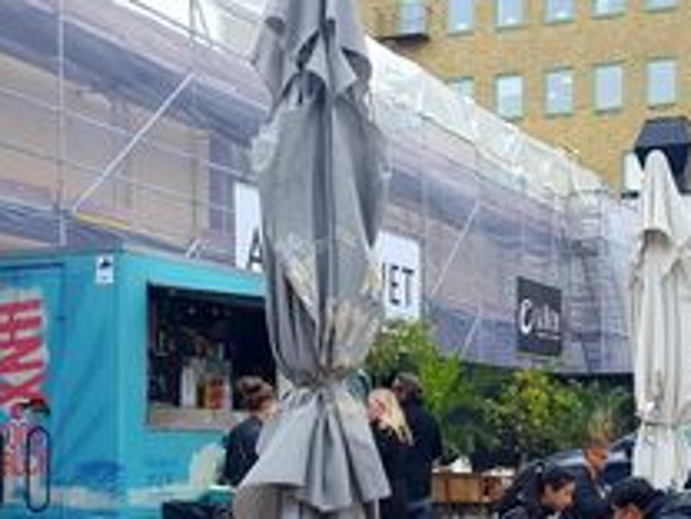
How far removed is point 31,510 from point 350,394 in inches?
205

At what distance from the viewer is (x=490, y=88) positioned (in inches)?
1939

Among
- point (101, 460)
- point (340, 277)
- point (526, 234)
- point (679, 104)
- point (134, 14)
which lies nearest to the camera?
point (340, 277)

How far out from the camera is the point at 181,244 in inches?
613

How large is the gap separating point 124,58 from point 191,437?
4.50m

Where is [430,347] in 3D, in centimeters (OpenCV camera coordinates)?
(105, 109, 1821)

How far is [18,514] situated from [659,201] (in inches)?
211

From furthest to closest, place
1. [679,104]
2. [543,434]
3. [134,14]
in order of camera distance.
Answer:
1. [679,104]
2. [543,434]
3. [134,14]

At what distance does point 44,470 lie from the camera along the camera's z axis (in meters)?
10.9

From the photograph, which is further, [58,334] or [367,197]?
[58,334]

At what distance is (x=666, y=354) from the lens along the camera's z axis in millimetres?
11124

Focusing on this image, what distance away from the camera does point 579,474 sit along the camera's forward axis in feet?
41.1

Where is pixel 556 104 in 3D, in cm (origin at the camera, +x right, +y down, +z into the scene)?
(685, -499, 4810)

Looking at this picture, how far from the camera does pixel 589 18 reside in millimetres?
47839

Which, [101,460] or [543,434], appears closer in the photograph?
[101,460]

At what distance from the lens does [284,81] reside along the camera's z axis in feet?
21.5

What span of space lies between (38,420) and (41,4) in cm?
419

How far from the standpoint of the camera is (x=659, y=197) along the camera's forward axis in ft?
37.1

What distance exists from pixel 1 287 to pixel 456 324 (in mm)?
12705

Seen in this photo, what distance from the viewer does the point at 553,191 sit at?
95.1 ft

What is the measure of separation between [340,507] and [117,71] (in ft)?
30.4

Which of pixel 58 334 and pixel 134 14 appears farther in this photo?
pixel 134 14

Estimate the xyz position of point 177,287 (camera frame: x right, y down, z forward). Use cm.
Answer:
(-128, 22, 1148)
